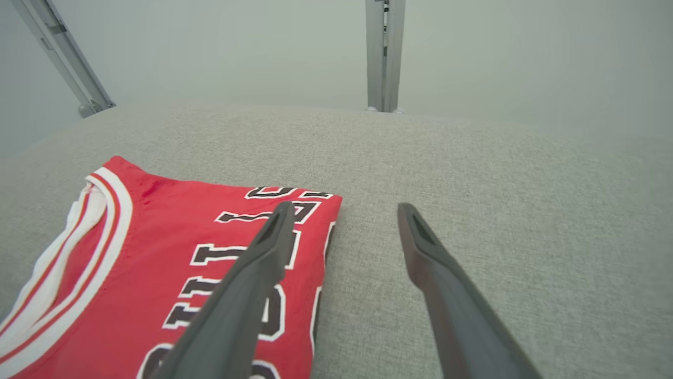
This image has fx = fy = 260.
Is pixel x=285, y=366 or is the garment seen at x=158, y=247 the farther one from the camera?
the garment seen at x=158, y=247
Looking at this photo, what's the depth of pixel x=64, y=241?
182 millimeters
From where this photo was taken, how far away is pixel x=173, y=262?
151 millimeters
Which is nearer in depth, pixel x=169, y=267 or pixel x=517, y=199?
pixel x=169, y=267
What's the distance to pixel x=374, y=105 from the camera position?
651 millimeters
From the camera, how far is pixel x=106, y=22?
698 millimeters
